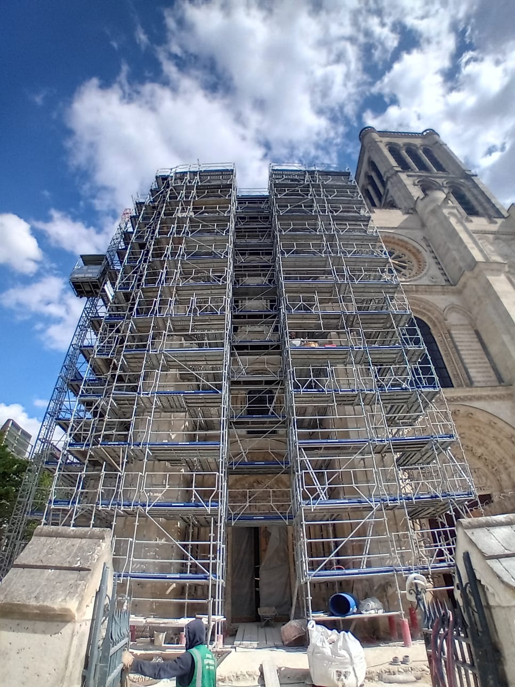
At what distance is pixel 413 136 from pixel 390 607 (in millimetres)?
30715

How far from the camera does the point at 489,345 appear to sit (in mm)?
14430

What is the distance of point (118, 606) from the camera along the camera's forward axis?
8391 mm

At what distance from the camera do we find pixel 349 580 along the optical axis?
32.8ft

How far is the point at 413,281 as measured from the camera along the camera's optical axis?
17.2 meters

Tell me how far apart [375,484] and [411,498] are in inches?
34.5

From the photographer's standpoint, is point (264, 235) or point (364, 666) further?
point (264, 235)

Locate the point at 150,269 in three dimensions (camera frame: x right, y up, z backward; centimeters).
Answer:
(-415, 287, -1483)

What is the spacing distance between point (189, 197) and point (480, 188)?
17718mm

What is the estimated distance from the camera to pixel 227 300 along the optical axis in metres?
12.8

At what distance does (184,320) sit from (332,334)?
16.6ft

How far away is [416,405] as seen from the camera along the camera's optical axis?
441 inches

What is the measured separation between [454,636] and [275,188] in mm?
18455

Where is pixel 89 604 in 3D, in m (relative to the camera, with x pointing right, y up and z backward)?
(-1.02, -1.58, -2.31)

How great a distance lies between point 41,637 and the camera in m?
2.16

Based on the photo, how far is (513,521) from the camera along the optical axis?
2627 mm

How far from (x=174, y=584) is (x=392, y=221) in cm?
1852

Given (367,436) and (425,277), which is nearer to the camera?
(367,436)

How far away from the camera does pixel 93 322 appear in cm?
1678

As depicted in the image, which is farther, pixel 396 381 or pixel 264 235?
pixel 264 235

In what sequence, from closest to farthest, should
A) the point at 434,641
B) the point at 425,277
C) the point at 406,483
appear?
the point at 434,641
the point at 406,483
the point at 425,277

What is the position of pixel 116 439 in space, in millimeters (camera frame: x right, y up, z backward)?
(-4482, -3042, -12133)

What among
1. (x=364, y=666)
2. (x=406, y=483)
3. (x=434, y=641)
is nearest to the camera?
(x=434, y=641)
